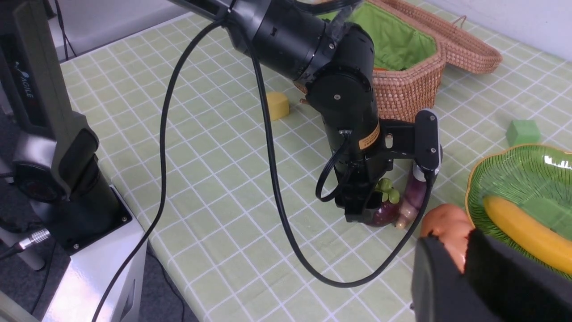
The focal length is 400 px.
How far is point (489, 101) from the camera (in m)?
0.74
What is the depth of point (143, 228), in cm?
59.5
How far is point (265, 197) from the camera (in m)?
0.61
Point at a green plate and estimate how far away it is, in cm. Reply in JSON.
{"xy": [523, 175], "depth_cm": 60.1}
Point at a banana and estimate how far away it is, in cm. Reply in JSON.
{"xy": [543, 243], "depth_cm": 47.6}
